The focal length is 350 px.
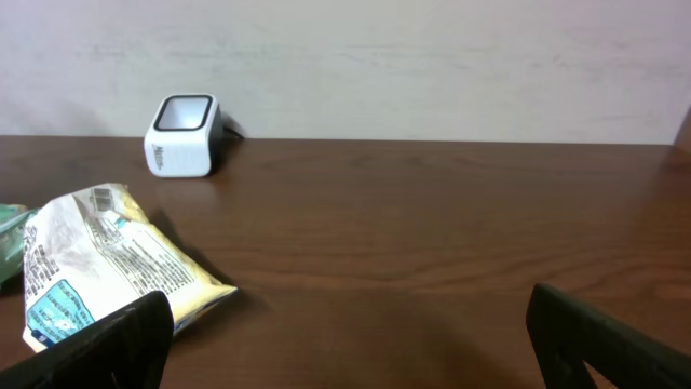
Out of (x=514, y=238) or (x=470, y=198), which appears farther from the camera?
(x=470, y=198)

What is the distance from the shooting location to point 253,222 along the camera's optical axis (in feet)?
1.34

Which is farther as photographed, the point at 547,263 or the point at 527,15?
the point at 527,15

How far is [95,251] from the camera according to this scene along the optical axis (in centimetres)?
27.3

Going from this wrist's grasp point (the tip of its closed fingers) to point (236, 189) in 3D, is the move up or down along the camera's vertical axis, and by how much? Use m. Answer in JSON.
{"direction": "up", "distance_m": 0.039}

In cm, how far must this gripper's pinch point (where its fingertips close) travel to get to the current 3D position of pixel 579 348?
5.5

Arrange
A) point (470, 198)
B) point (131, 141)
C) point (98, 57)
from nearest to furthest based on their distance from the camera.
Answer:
point (470, 198) → point (98, 57) → point (131, 141)

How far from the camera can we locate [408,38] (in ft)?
1.73

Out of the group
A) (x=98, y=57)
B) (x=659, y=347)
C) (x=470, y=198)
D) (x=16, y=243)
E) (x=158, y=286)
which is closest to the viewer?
(x=659, y=347)

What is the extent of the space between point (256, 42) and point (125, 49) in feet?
0.69

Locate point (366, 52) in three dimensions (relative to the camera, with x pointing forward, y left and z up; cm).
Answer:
(54.1, -3.7, 21.7)

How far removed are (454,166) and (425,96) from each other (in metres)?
0.13

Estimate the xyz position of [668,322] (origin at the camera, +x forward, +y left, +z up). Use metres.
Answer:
(0.292, -0.274, -0.109)

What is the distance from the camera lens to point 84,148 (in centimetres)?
58.3

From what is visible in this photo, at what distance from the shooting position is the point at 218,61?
1.818 feet

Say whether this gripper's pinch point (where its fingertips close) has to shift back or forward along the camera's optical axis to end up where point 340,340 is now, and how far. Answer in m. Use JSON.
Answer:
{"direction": "forward", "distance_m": 0.182}

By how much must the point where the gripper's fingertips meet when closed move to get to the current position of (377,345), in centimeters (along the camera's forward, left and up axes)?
(17.9, -2.8, -8.5)

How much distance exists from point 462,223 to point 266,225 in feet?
0.75

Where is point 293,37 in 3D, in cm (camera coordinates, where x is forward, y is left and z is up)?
(53.3, 7.5, 23.7)

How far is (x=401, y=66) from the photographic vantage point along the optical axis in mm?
549

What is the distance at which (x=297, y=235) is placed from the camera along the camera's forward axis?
39.0cm

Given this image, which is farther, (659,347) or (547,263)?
(547,263)

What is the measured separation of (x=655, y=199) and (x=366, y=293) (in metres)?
0.42

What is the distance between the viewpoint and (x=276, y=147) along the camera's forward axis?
1.935 feet

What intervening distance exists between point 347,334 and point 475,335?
10.4cm

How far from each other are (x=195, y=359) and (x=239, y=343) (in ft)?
0.11

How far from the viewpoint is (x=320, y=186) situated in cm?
48.1
